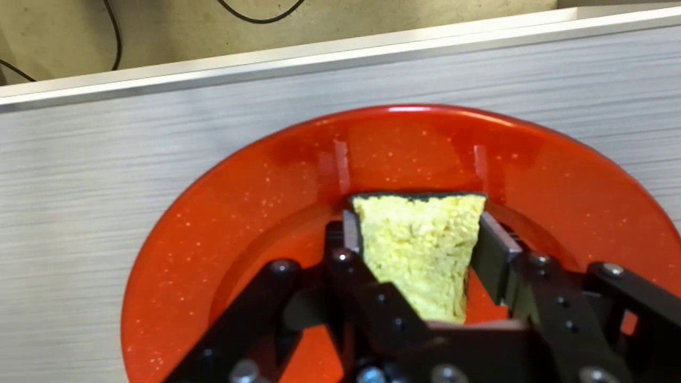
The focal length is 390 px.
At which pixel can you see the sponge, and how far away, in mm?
[420, 244], 151 mm

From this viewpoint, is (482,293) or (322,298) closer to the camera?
(322,298)

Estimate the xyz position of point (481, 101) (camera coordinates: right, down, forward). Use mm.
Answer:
(55, -35, 153)

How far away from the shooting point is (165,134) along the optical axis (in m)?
0.163

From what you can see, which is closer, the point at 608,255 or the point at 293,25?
the point at 608,255

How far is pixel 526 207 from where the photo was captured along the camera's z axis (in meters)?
0.160

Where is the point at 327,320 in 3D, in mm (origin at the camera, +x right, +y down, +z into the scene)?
(-4, 40, 121)

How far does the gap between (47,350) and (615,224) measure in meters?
0.288

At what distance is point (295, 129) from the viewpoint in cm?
14.6

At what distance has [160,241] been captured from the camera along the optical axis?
0.161 meters

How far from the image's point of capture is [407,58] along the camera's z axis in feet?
0.483

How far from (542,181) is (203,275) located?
0.147 m

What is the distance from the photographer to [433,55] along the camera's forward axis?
14.6cm

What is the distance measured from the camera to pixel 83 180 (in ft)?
0.564

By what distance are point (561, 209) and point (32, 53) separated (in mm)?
1458

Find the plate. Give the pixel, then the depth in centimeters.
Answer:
[212,223], 16.1 centimeters

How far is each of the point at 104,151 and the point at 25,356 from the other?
14.1 centimetres

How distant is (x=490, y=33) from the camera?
14.5 centimetres

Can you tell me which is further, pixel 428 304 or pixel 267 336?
pixel 428 304
